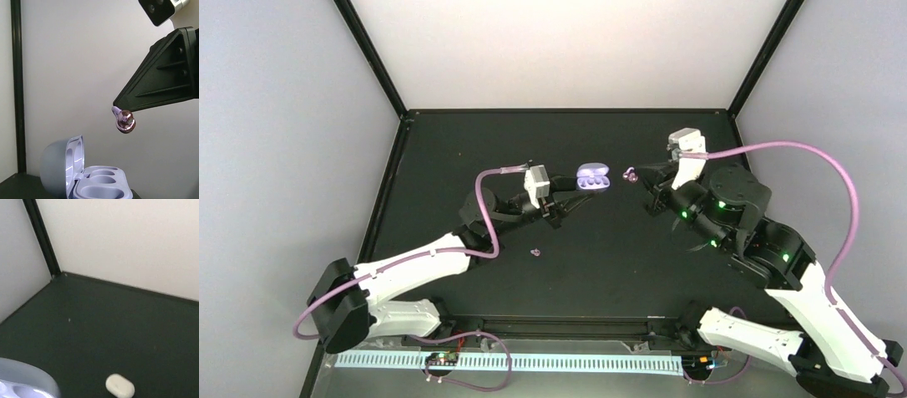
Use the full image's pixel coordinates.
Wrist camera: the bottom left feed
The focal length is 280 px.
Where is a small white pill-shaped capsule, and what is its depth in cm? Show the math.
Position in the image: (120, 386)
Edges: (107, 377), (132, 396)
Span in pixels = √((132 − 107)² + (396 − 377)²) = 31 px
True span ≈ 6.5 cm
Distance = focal length × true span ÷ span in pixels = 280 × 6.5 ÷ 31 = 58.7 cm
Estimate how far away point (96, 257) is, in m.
0.899
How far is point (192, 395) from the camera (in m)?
0.554
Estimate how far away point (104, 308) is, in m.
0.807
